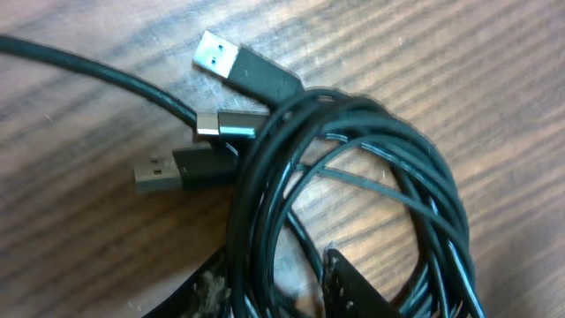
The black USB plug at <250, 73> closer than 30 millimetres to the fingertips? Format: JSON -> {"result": false}
